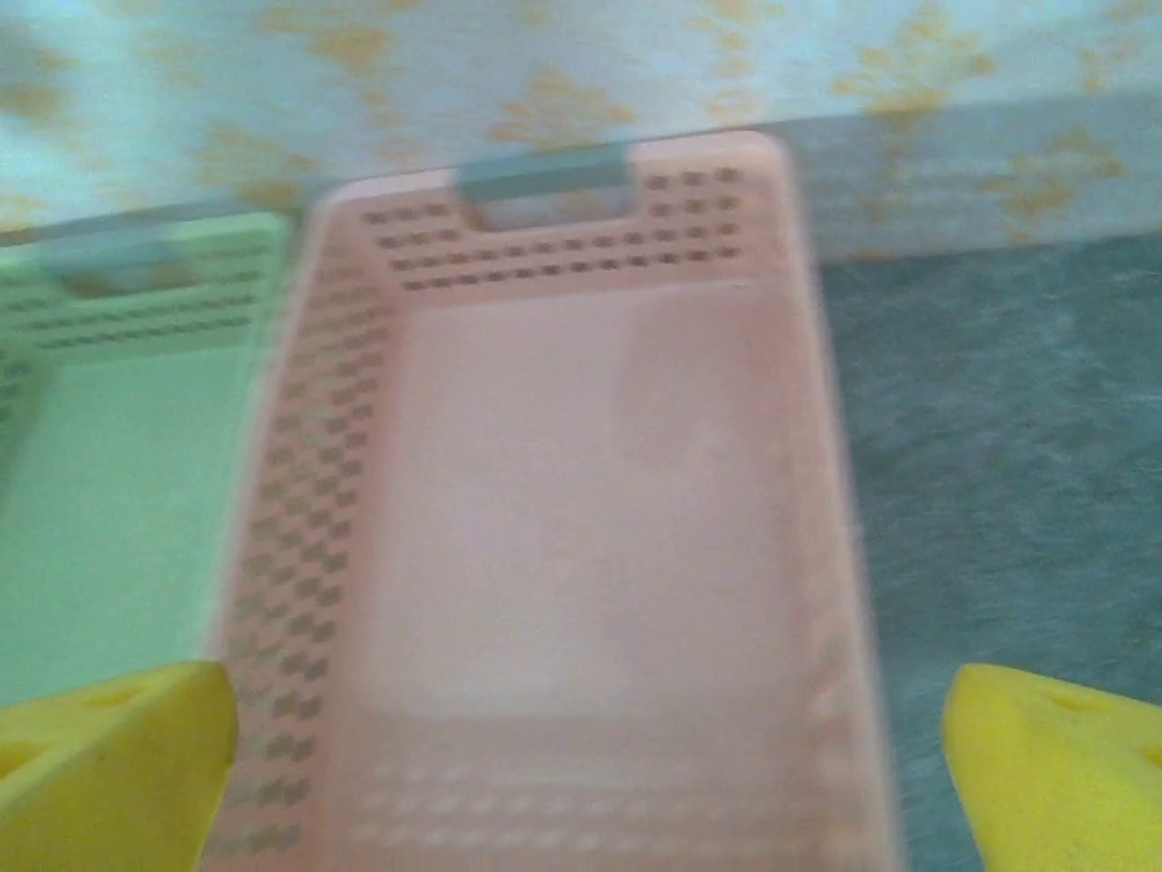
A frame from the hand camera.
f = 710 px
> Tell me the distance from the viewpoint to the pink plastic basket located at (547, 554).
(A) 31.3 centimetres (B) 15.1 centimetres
A
